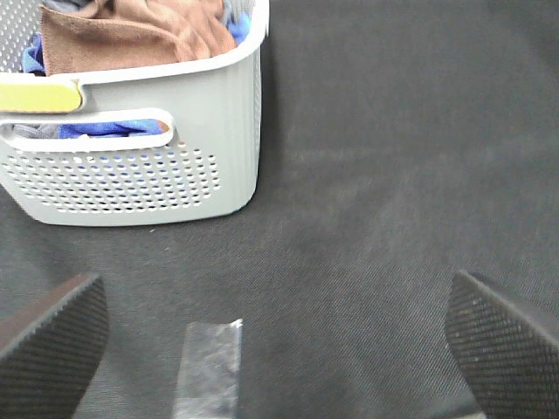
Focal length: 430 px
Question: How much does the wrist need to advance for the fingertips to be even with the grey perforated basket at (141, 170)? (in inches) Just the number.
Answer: 9.2

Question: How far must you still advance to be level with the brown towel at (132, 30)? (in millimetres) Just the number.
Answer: 349

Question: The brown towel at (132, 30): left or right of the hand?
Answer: left

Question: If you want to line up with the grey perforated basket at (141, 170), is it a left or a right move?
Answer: left

